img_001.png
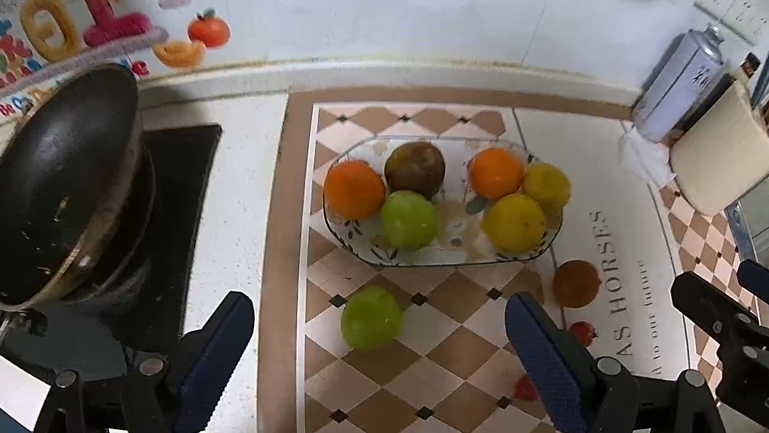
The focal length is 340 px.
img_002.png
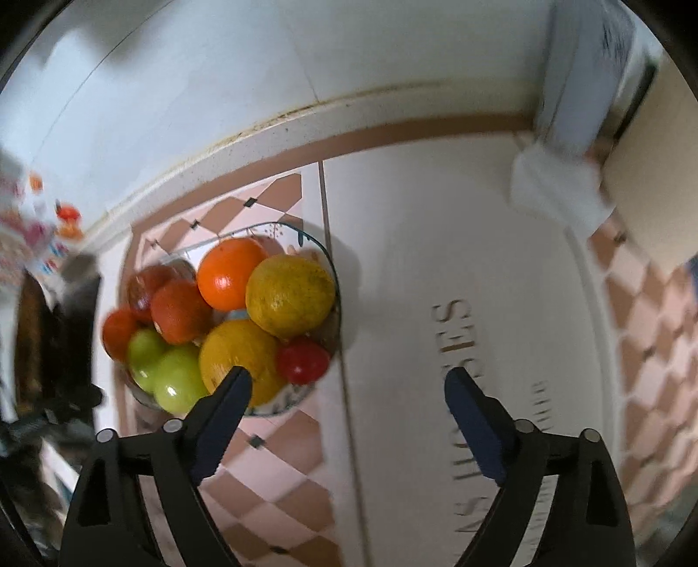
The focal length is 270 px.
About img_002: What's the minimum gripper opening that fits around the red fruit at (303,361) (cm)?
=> 3.1 centimetres
